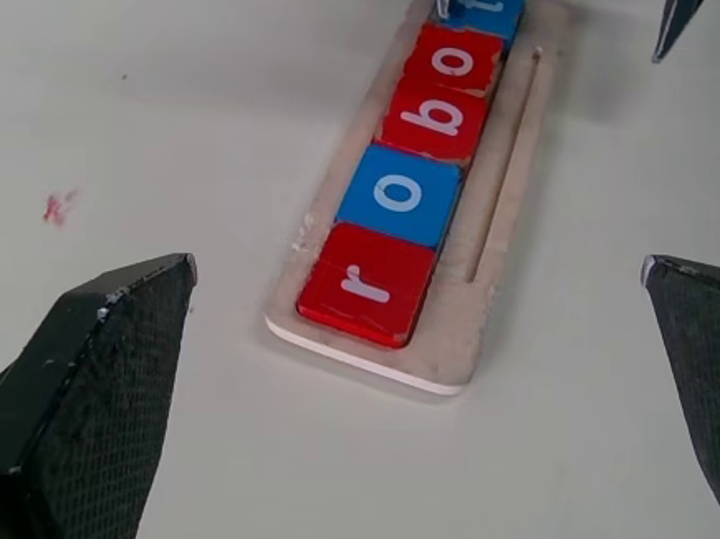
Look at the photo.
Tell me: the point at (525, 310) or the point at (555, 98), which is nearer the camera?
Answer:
The point at (525, 310)
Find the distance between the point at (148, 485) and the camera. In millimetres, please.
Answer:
84 mm
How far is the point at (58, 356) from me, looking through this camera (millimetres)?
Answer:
67 mm
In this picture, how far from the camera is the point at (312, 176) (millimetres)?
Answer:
205 mm
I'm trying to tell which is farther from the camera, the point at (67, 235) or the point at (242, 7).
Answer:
The point at (242, 7)
